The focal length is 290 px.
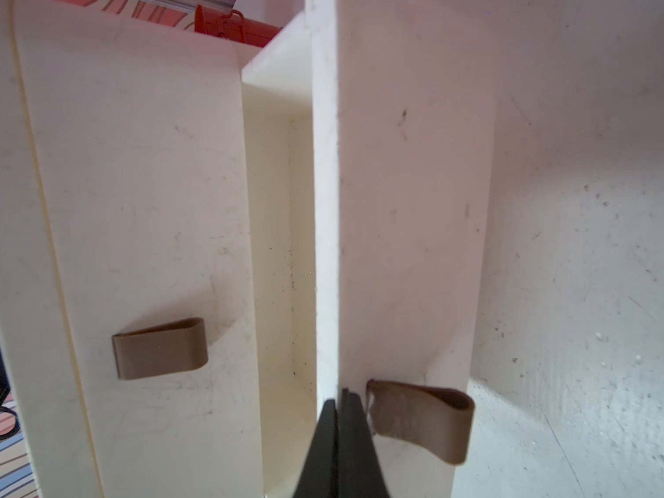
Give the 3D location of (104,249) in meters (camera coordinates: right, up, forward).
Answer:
(-0.101, 0.000, 0.134)

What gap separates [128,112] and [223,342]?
115mm

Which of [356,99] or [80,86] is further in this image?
[80,86]

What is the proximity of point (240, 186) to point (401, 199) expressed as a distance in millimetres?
96

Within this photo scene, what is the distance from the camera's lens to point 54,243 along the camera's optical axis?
0.125 metres

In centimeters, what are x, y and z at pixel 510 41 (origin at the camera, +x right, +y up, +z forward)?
(11.0, 11.9, 17.7)

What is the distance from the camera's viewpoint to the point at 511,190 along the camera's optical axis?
184mm

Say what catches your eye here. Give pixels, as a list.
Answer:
- brown loop handle (423,420)

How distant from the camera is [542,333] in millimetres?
177

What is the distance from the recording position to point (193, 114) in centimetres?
14.1

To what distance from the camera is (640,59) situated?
5.16 inches

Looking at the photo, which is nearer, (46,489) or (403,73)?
(403,73)

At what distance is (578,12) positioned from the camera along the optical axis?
148mm

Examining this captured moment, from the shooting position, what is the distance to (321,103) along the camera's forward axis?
0.279 ft

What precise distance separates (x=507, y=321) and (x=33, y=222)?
10.05 inches

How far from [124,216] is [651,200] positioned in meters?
0.242

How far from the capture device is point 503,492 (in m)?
0.209

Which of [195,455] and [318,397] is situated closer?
[318,397]
